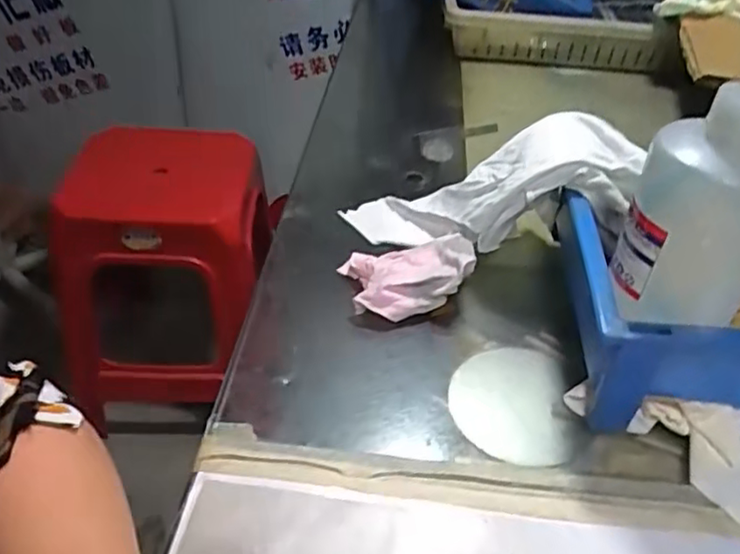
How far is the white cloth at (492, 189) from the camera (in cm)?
50.1
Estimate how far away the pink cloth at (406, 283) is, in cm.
46.7
